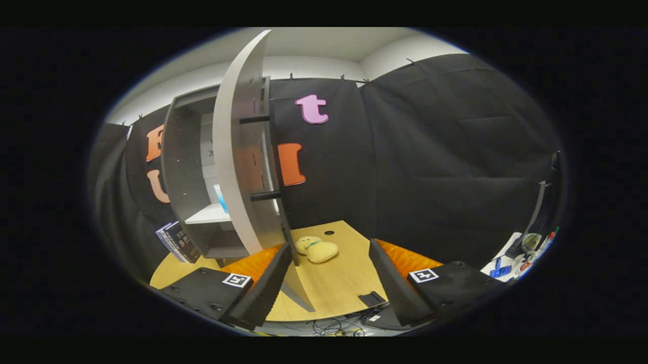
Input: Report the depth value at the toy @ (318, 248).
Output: About 0.701 m.
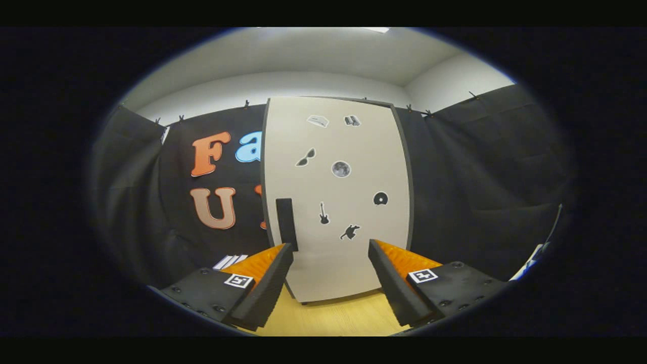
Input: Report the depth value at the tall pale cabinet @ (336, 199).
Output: About 0.373 m.
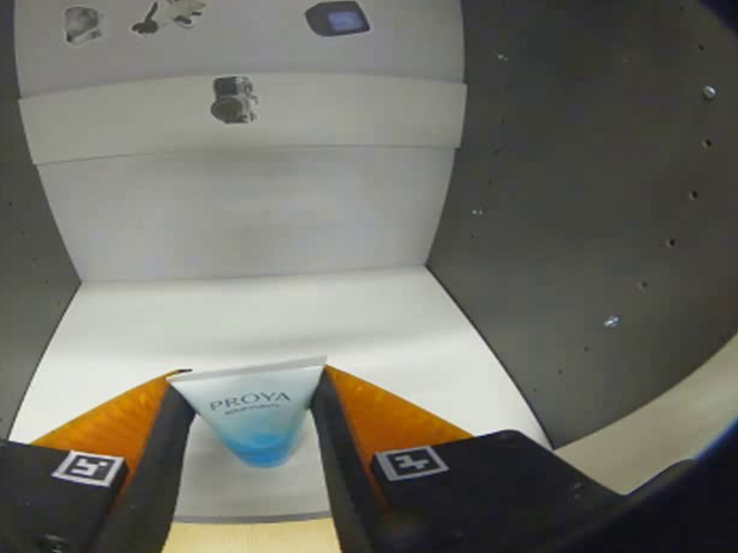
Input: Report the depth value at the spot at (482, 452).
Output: About 0.085 m.
